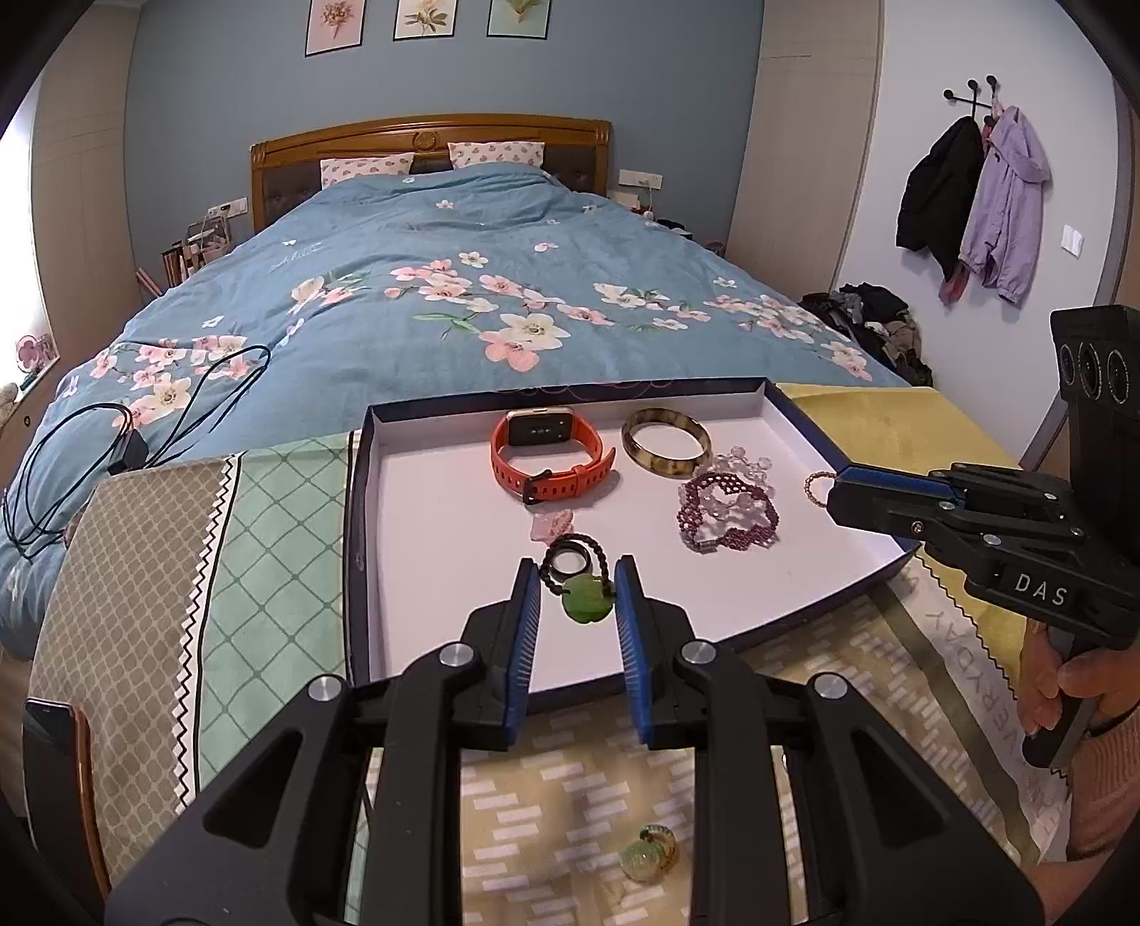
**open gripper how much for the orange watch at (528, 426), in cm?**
That'd be about 6.8 cm.

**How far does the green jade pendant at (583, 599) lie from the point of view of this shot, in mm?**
It's about 130 mm away.

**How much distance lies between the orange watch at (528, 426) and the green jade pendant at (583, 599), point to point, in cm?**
My estimate is 15.6 cm.

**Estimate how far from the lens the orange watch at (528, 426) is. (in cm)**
27.0 cm from the camera.

